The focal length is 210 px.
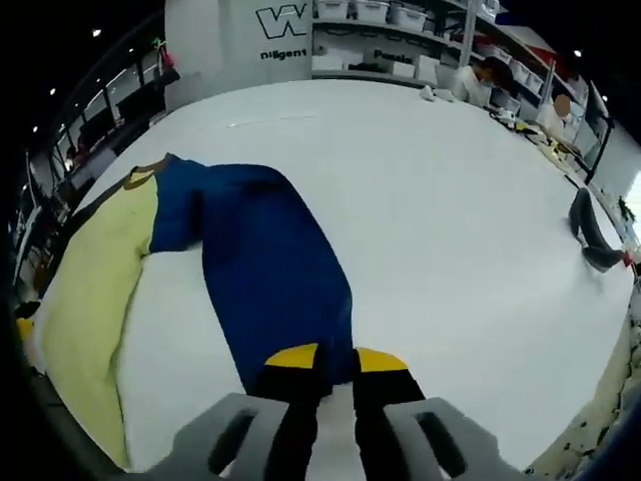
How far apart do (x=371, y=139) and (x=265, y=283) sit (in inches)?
10.47

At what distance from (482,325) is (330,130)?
0.336m

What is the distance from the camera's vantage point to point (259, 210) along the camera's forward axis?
0.178 meters

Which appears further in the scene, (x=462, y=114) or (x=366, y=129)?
(x=462, y=114)

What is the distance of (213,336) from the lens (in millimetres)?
122

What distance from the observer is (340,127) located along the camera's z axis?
318 millimetres

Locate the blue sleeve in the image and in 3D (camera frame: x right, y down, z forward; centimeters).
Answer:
(270, 271), at (-4.5, 1.5, 14.8)

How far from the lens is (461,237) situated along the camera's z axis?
0.583 ft

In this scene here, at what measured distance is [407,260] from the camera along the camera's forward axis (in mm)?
162

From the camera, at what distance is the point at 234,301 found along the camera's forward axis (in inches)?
5.36

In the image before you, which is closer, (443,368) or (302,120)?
(443,368)

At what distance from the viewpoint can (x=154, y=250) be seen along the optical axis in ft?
0.526

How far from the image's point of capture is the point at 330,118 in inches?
13.70

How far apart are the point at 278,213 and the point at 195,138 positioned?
0.351m

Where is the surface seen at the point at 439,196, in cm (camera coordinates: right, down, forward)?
(12.1, -6.1, 21.2)

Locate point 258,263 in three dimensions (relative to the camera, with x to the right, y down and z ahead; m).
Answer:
(-0.055, 0.009, 0.152)

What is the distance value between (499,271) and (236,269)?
23.2cm

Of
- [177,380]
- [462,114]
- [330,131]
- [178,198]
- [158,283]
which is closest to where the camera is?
[177,380]
